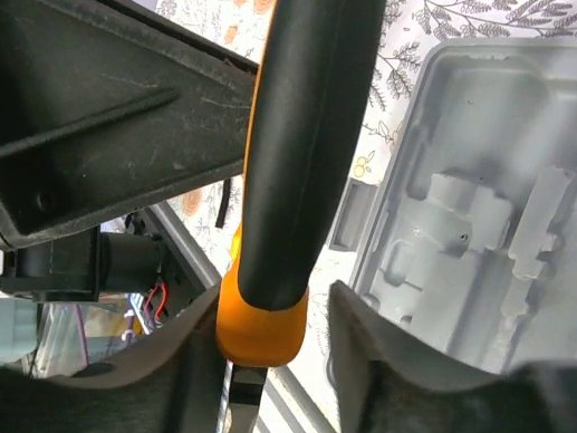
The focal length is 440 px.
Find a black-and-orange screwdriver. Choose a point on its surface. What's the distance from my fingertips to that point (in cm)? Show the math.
Where the fingertips would meet: pixel (279, 290), depth ~ 14.9 cm
Black-and-orange screwdriver: pixel (324, 38), depth ~ 6.1 cm
Ahead = object depth - fingertip depth = 6.1 - 14.9 = -8.8 cm
Right of the fingertips ~ 0.7 cm
Down from the fingertips ~ -4.6 cm
Straight-line distance = sqrt(ahead**2 + right**2 + down**2) = sqrt((-8.8)**2 + 0.7**2 + (-4.6)**2) = 10.0 cm
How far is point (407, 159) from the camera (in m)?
0.24
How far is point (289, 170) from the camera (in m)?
0.07
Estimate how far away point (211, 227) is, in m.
0.41
